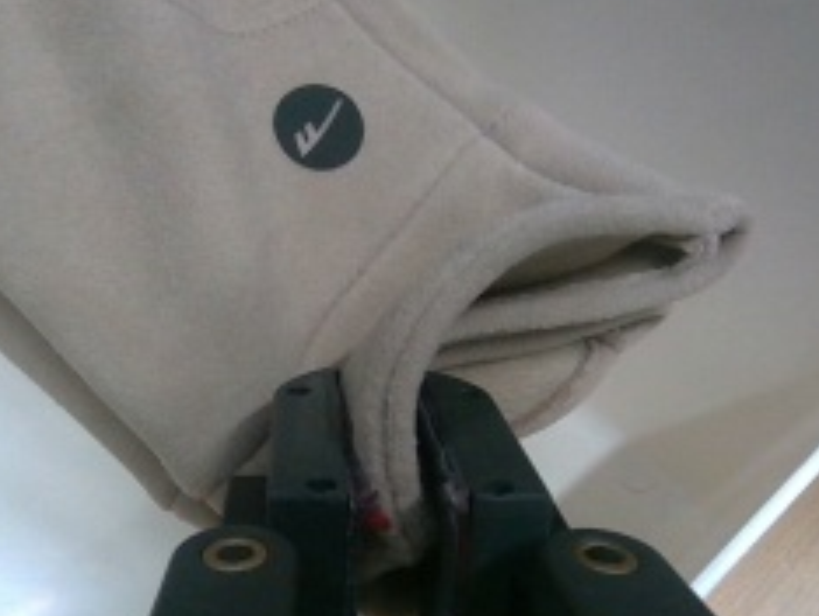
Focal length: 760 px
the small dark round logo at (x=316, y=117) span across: 0.018 meters
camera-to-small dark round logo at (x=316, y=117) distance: 0.160 meters
